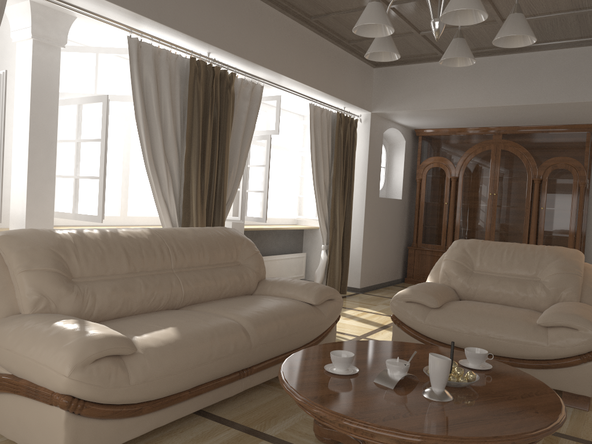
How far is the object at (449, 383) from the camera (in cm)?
215.5
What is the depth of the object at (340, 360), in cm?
222.3
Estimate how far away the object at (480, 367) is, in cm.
240.2
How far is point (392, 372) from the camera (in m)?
2.068
